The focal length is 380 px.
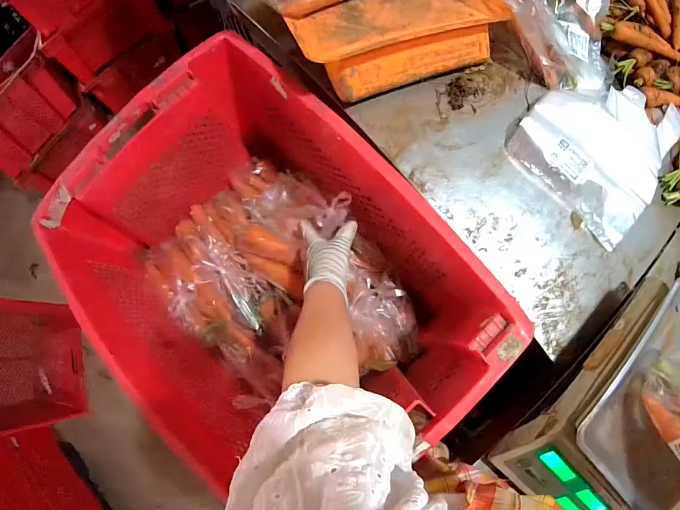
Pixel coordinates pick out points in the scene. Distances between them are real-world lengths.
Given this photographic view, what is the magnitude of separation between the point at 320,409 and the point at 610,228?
45.9 cm

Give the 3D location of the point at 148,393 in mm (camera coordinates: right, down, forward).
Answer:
(-249, 165, 416)

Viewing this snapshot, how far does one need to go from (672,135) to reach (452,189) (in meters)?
0.424

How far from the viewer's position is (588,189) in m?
0.430

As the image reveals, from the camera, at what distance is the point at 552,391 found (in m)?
0.414

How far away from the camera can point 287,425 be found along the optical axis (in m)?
0.249

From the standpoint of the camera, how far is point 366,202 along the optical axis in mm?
552

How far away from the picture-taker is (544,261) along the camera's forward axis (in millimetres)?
442

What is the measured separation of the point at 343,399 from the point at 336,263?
0.261m

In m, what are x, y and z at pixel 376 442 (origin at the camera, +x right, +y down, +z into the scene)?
(0.021, 0.123, 0.228)

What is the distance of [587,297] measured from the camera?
43.1 centimetres

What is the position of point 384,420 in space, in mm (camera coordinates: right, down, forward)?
(34, 136, 292)

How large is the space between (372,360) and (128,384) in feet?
1.300

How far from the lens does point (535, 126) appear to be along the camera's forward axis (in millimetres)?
440

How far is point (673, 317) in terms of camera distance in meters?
0.313

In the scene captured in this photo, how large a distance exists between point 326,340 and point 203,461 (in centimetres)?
22.3

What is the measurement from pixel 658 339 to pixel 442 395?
282mm

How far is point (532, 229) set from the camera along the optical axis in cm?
45.1
